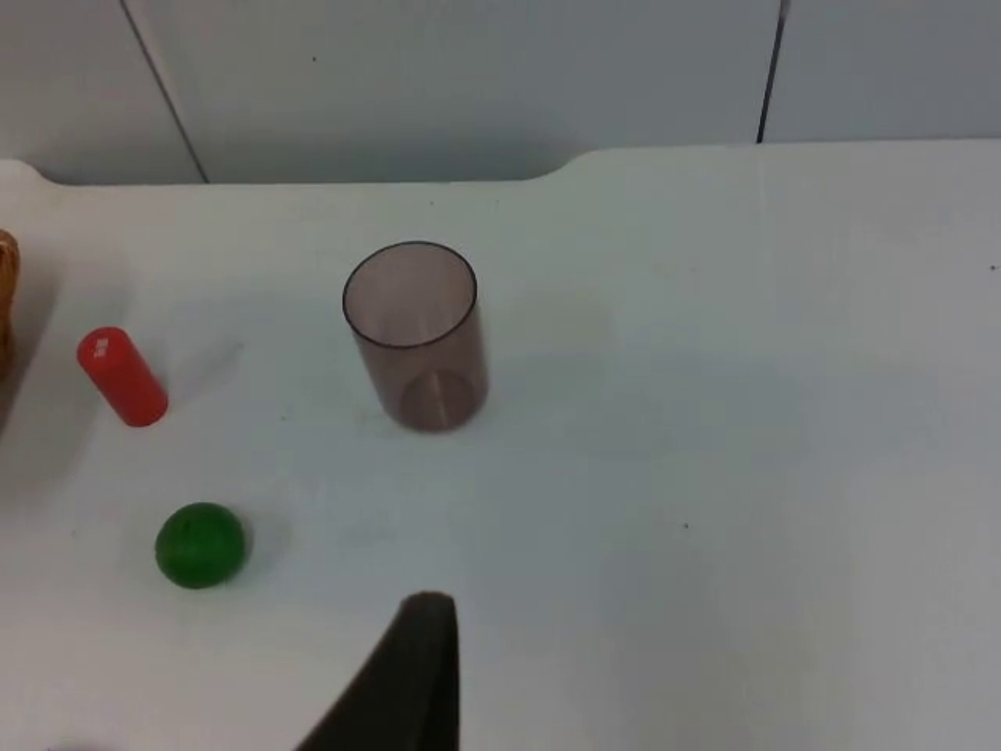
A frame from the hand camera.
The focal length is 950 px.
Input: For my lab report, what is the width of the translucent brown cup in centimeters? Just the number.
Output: 6.2
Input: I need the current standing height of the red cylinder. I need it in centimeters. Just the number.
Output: 6.5
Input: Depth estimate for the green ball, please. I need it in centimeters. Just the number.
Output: 48.7
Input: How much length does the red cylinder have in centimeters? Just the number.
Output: 6.6
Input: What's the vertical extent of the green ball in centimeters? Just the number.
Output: 4.0
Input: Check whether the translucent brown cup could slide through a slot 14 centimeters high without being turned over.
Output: Yep
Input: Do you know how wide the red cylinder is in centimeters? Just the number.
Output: 2.8
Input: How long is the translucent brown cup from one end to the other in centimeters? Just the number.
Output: 10.9
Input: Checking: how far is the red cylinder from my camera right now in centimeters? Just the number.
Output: 52.9
